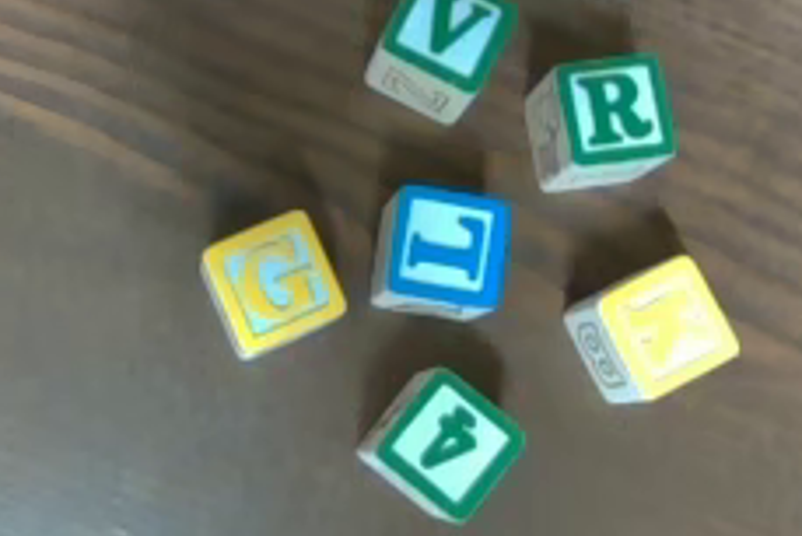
width of the cube at (x=443, y=446) = 3.3 centimetres.
